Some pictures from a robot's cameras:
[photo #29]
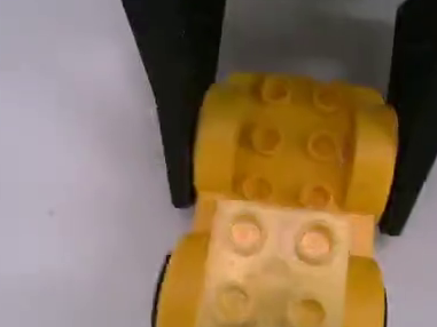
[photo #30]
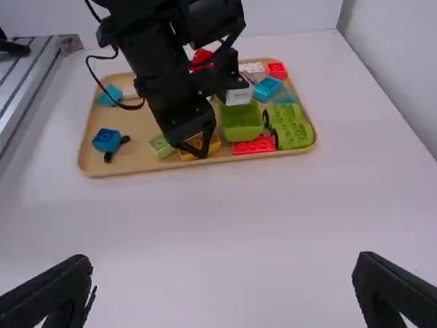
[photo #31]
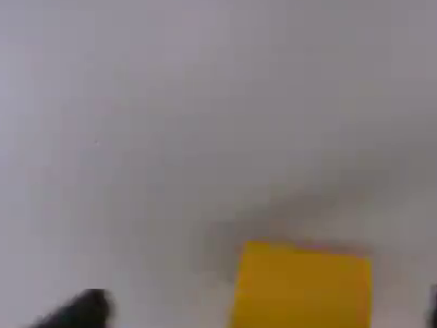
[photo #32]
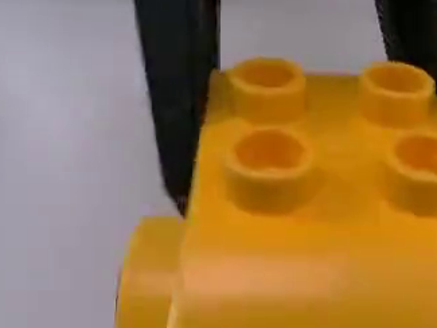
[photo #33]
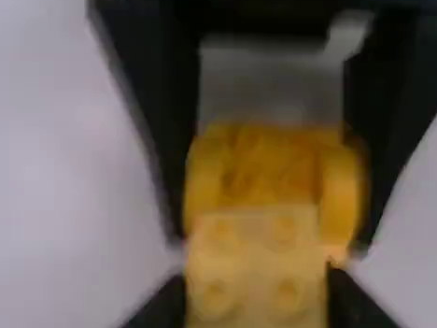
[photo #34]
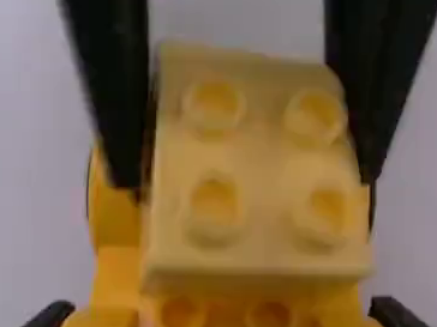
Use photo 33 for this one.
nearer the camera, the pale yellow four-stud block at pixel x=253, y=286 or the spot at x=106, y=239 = The pale yellow four-stud block at pixel x=253, y=286
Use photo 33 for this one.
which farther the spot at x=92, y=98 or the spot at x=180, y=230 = The spot at x=92, y=98
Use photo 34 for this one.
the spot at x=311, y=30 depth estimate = 6.6 inches
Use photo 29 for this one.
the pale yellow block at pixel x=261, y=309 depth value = 3.9 inches
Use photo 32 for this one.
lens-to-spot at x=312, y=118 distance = 2.5 inches
